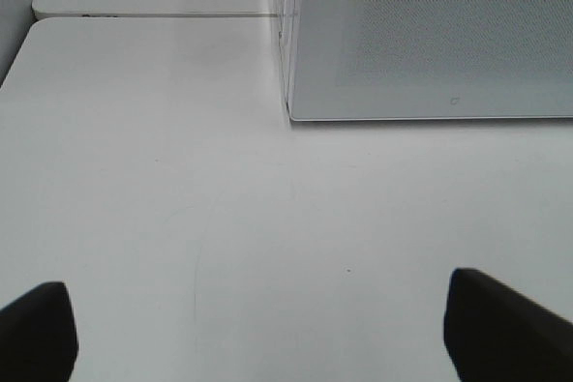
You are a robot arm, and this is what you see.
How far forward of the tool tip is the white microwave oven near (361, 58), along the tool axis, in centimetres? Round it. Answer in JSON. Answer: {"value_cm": 38}
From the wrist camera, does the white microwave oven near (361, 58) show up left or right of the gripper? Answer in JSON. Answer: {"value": "right"}
